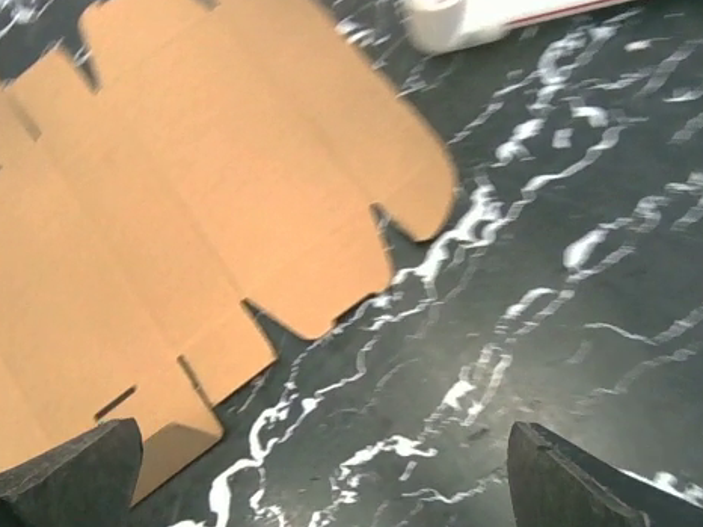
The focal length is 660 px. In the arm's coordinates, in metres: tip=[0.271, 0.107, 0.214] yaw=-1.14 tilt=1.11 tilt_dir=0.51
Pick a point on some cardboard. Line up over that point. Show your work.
Cardboard: at (104, 212)
Where the gripper would land: (397, 478)
Gap right in the image ~ -0.173 m
Gap up in the image ~ 0.162 m
Image right, in the arm's axes = (cos(yaw), sin(yaw)) = (cos(-1.14), sin(-1.14)) = (0.418, -0.909)
Image up, in the arm's axes = (-sin(yaw), cos(yaw)) = (0.909, 0.418)
Move = gap right * image right + gap up * image up = -0.173 * (0.418, -0.909) + 0.162 * (0.909, 0.418) = (0.075, 0.225) m
New position = tip + move = (0.271, 0.107) + (0.075, 0.225) = (0.346, 0.332) m
Length of the move = sqrt(0.075**2 + 0.225**2) = 0.237 m
Lined up before moving (within 0.02 m)? 0.237 >= 0.02, so no
